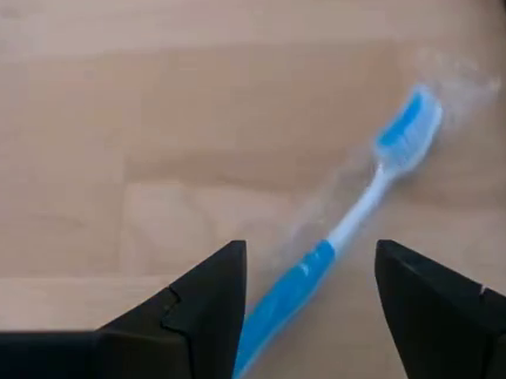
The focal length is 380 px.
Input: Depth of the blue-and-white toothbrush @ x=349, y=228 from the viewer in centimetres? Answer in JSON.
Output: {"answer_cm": 13.2}
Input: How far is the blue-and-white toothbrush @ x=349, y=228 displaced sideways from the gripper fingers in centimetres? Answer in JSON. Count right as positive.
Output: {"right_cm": 1.6}
